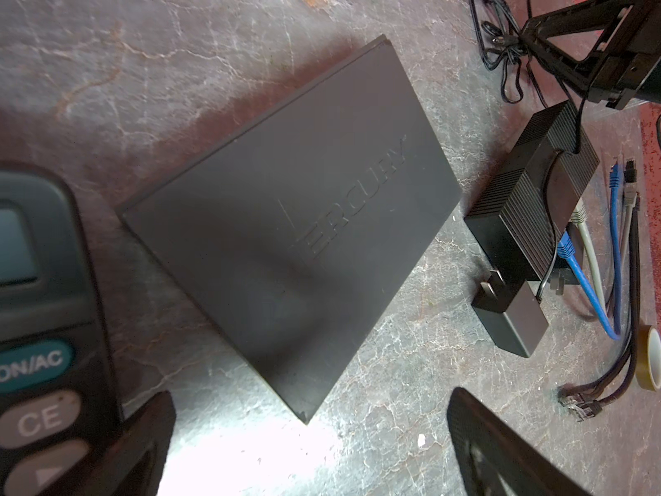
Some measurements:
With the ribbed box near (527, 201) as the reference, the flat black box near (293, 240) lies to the left in the picture.
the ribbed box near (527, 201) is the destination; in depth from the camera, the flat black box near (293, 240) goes farther
